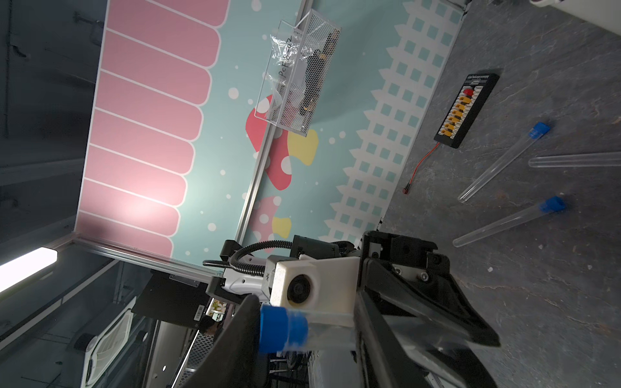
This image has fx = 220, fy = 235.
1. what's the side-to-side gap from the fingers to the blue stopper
left: 1.0 cm
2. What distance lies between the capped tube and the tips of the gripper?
about 42.4 cm
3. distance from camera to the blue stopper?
about 8.8 cm
